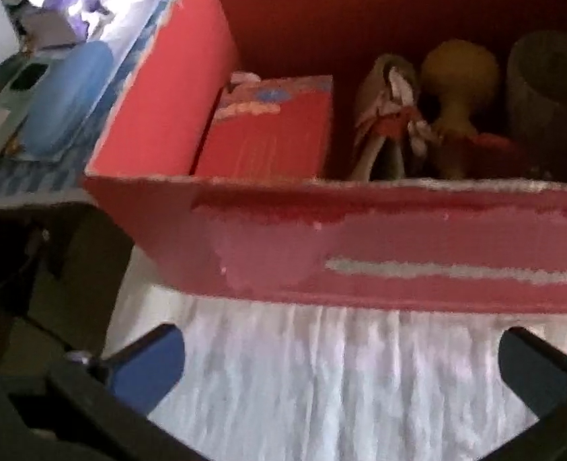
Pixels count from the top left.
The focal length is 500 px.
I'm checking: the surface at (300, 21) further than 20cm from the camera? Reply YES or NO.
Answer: YES
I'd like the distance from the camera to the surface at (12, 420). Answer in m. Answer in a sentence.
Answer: The z-distance from the camera to the surface at (12, 420) is 0.072m.
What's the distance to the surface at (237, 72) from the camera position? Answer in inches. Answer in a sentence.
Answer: From where the picture was taken, the surface at (237, 72) is about 14.7in away.
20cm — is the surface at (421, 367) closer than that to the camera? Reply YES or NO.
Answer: NO
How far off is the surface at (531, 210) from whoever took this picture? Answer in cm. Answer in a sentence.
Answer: From the viewpoint of this photo, the surface at (531, 210) is 18.6cm away.
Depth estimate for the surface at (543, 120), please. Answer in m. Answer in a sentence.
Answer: From the lens, the surface at (543, 120) is about 0.283m away.
